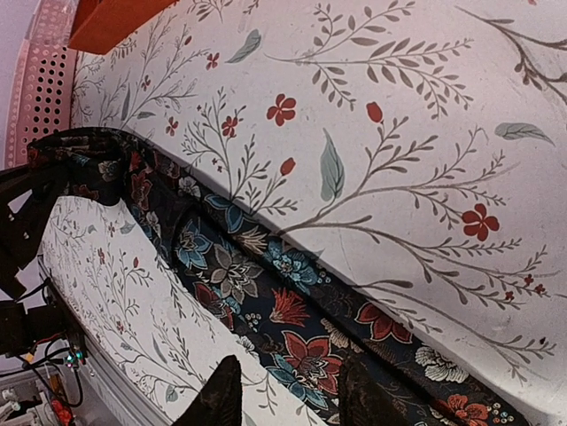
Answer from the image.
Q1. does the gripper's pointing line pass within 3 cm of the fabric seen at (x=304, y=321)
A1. Yes.

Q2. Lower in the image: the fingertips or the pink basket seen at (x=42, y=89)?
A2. The fingertips.

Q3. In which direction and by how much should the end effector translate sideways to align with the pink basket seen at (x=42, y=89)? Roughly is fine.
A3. Left 33 cm.

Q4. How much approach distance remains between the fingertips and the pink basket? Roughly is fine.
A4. ~28 cm.

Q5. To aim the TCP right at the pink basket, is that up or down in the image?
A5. Up.

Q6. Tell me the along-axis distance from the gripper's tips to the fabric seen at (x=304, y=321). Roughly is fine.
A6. ~4 cm.

